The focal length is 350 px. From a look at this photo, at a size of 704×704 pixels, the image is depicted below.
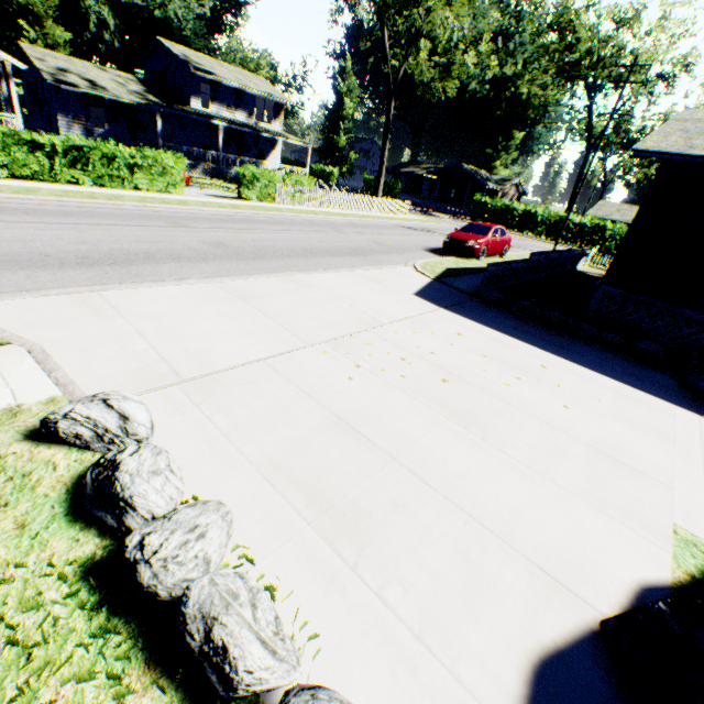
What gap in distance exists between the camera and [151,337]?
17.0ft

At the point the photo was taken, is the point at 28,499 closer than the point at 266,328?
Yes

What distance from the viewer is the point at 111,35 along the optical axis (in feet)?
130

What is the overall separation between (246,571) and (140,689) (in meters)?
0.78

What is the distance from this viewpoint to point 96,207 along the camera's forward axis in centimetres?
1248

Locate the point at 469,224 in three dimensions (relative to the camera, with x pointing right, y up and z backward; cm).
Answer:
(594, 644, -1784)

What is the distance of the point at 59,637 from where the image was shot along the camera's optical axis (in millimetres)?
2008

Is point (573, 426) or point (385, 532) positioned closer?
point (385, 532)

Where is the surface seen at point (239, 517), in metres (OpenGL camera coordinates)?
(-0.94, -1.39, -2.95)

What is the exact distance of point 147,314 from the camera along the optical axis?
19.0 ft

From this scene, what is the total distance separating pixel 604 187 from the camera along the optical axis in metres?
60.9

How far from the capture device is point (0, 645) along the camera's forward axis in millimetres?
1995

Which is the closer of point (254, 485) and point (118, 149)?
point (254, 485)

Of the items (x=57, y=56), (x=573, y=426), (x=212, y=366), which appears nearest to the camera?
(x=212, y=366)

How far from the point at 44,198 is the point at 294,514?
48.5 ft

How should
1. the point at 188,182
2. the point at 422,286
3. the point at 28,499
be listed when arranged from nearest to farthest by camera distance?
the point at 28,499 → the point at 422,286 → the point at 188,182

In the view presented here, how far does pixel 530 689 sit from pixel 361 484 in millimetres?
1835

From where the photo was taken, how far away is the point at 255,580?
2537 millimetres

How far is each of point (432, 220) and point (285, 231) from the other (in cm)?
2267

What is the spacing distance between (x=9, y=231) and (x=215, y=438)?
896 centimetres

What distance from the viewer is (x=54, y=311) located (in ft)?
17.4

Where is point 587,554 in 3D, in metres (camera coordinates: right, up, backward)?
(2.18, -1.88, -3.25)

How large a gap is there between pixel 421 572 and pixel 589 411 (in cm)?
444
